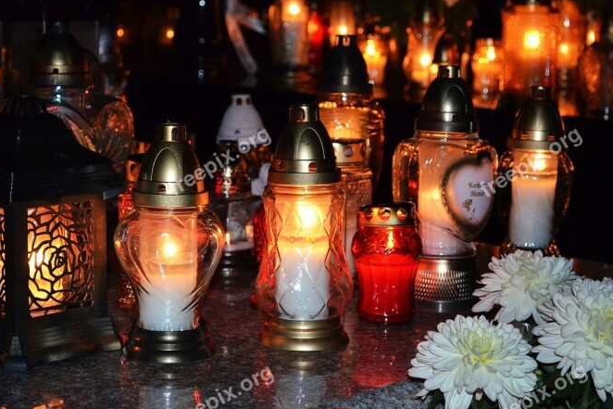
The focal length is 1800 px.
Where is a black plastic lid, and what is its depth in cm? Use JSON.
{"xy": [25, 160], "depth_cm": 178.2}
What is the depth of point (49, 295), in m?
1.804
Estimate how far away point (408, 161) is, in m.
2.051
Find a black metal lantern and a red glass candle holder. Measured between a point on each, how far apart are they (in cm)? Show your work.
Black metal lantern: at (26, 243), depth ~ 177.4 cm
Red glass candle holder: at (386, 262), depth ~ 192.7 cm
Difference in the image plane ~ 36.9 cm
Depth difference = 192.7 - 177.4 = 15.3 cm
Straight-line distance = sqrt(difference in the image plane**2 + depth difference**2) = sqrt(36.9**2 + 15.3**2) = 39.9 cm
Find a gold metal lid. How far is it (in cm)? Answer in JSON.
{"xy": [169, 172], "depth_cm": 175.4}
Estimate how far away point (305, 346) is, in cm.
185.0
